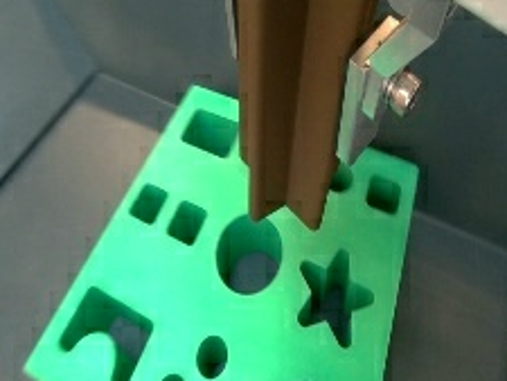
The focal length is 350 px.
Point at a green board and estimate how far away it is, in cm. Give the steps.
Pixel: (190, 321)
Edges: (98, 244), (386, 348)
Apparent size = √((386 - 98)² + (348 - 244)²) = 306 px
Real size ≈ 23.1 cm
Distance = focal length · real size / apparent size = 350 · 23.1 / 306 = 26.4 cm
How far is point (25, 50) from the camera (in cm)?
41.8
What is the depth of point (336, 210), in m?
0.293
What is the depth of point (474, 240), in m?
0.330
